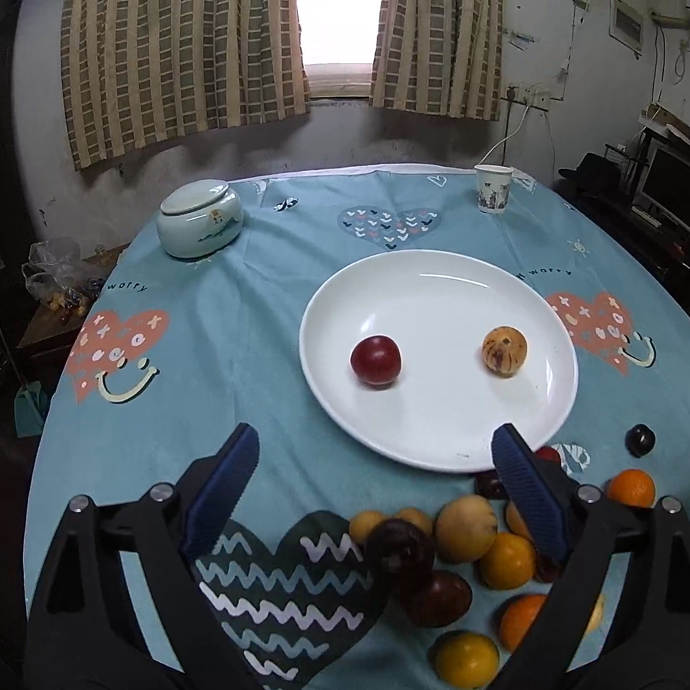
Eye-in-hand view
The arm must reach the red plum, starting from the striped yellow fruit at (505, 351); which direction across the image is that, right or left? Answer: Left.
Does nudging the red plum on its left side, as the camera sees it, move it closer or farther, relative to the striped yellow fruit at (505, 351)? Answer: Closer.
